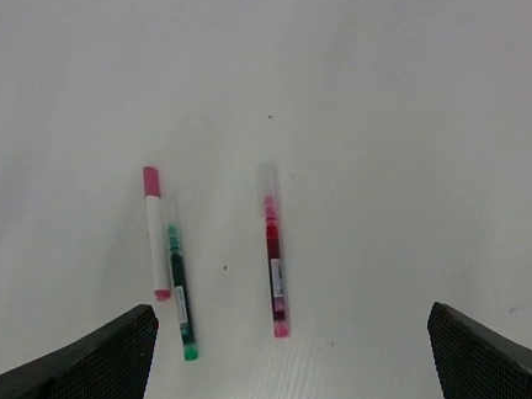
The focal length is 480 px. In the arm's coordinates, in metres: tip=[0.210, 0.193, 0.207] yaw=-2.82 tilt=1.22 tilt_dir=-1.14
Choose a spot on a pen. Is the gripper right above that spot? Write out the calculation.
Pen: pixel (269, 174)
Going straight down, the gripper lands at: (371, 372)
Error right in the image ~ -0.075 m
Error up in the image ~ 0.161 m
Image right, in the arm's axes = (cos(yaw), sin(yaw)) = (cos(-2.82), sin(-2.82)) = (-0.949, -0.316)
Image up, in the arm's axes = (-sin(yaw), cos(yaw)) = (0.316, -0.949)
Move = error right * image right + error up * image up = -0.075 * (-0.949, -0.316) + 0.161 * (0.316, -0.949) = (0.122, -0.129) m
Target = tip + move = (0.210, 0.193) + (0.122, -0.129) = (0.332, 0.064) m
Length of the move = sqrt(0.122**2 + (-0.129)**2) = 0.178 m
Lined up (within 0.02 m)? 0.178 >= 0.02, so no
